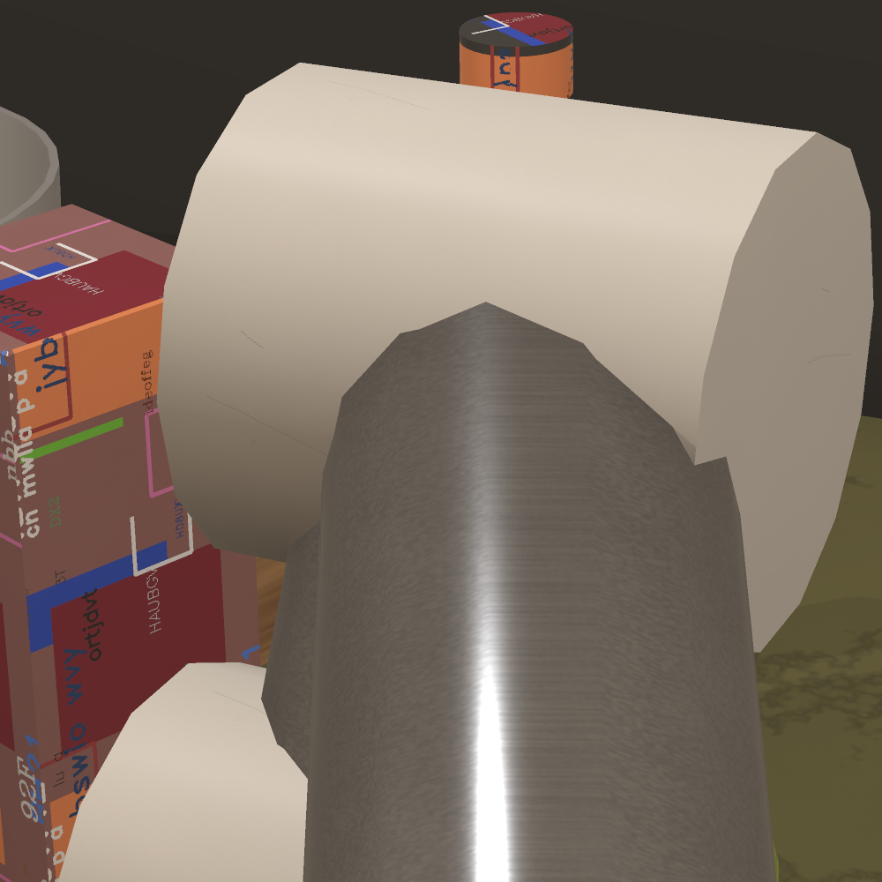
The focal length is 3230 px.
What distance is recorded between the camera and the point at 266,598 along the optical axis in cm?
101.0

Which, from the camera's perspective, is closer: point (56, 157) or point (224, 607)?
point (224, 607)

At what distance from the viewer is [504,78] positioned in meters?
0.841

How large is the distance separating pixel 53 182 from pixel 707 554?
25.96 inches

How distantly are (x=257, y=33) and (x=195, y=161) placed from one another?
6.2 centimetres

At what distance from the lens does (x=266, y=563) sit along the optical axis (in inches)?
39.59

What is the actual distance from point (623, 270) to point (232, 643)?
37.6 cm

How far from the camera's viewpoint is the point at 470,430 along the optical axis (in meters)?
0.464

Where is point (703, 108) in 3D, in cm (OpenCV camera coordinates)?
(9.4, -11.9, 115.9)

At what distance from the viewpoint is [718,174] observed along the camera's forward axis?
0.485m

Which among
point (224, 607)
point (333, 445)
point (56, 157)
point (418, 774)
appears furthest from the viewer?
point (56, 157)

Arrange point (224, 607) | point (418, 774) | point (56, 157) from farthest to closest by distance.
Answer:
1. point (56, 157)
2. point (224, 607)
3. point (418, 774)

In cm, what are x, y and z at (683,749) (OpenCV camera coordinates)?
(3.2, 4.0, 42.2)

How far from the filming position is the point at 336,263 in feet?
1.625

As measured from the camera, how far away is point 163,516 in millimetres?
807

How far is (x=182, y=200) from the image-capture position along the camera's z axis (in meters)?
1.264

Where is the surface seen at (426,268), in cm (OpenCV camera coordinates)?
(-0.2, -2.6, 49.0)

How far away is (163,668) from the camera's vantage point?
82.3 centimetres

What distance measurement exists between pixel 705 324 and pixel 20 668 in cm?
36.2

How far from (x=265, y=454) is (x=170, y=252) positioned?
1.030ft

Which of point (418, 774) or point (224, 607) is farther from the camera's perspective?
point (224, 607)

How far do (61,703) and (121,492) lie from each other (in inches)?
2.17

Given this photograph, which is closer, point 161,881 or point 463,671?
point 463,671
